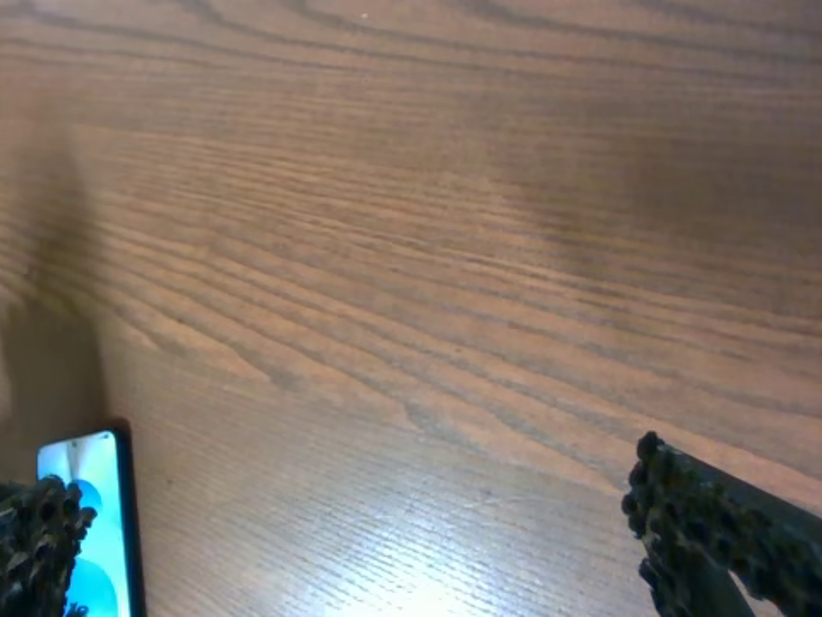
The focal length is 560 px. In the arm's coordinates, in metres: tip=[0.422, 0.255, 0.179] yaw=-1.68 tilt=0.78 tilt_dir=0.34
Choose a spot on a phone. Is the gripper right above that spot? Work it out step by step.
Phone: at (95, 504)
Where the gripper would land: (492, 473)
Offset right in the image ≈ -0.238 m
Offset up in the image ≈ -0.023 m
Image right, in the arm's axes = (cos(yaw), sin(yaw)) = (cos(-1.68), sin(-1.68)) = (-0.109, -0.994)
Image up, in the arm's axes = (-sin(yaw), cos(yaw)) = (0.994, -0.109)
Move = offset right · image right + offset up · image up = -0.238 · (-0.109, -0.994) + (-0.023) · (0.994, -0.109) = (0.003, 0.239) m
New position = tip + move = (0.422, 0.255) + (0.003, 0.239) = (0.425, 0.494) m
Length of the move = √(0.003² + 0.239²) = 0.239 m
Lined up (within 0.02 m)? 0.239 ≥ 0.02, so no
